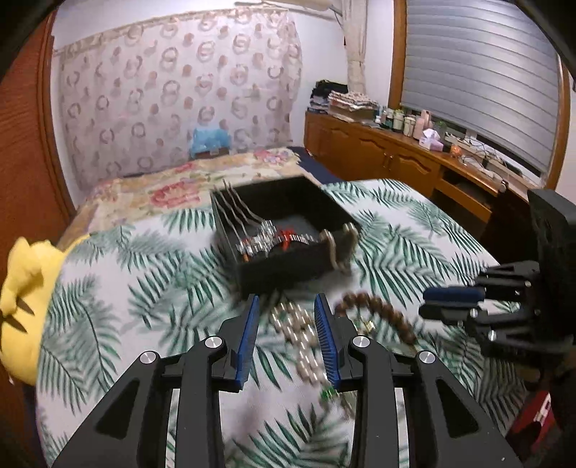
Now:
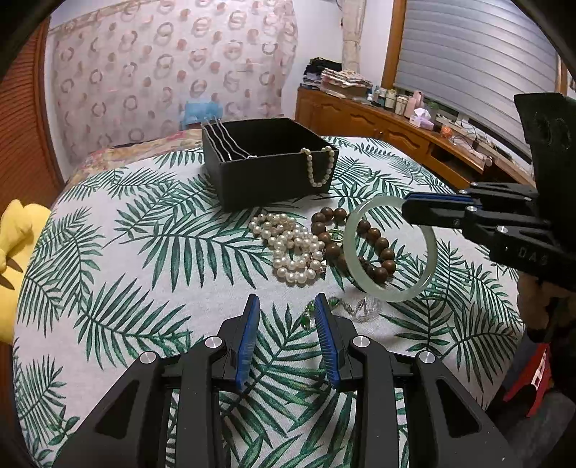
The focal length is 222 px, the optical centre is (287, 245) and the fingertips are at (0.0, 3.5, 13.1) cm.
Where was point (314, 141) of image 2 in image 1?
[333, 208]
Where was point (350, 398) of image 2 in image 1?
out of view
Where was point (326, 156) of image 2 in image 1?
[349, 235]
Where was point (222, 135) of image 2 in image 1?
[234, 202]
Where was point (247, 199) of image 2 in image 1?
[265, 282]
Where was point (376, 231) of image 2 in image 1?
[398, 316]
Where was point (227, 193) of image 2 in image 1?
[244, 282]
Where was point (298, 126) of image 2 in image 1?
[315, 187]
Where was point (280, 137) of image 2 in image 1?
[296, 195]
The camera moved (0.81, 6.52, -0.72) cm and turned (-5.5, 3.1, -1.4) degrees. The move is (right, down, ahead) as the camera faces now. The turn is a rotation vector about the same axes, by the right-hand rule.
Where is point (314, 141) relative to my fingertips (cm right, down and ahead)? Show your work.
Same point in image 1: (333, 208)
Lens distortion: too large to triangulate
Depth ≈ 25.1 cm
Right of the camera ≈ 3.2 cm
Down from the camera ≈ -12.8 cm
From the fingertips = (right, down, depth) − fingertips = (3.2, -12.8, 25.1) − (0.0, 3.5, 13.1) = (3.2, -16.3, 12.0) cm
If I closed now, would that point be between the fingertips? no
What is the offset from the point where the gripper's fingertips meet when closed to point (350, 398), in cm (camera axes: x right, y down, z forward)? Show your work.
Same point in image 1: out of view, so can't triangulate
Depth ≈ 11.1 cm
Right of the camera ≈ 4.0 cm
Down from the camera ≈ 9.6 cm
From the fingertips = (right, down, depth) − fingertips = (4.0, 9.6, 11.1) − (0.0, 3.5, 13.1) = (4.0, 6.1, -2.0) cm
If I closed now, would that point be between the fingertips? no
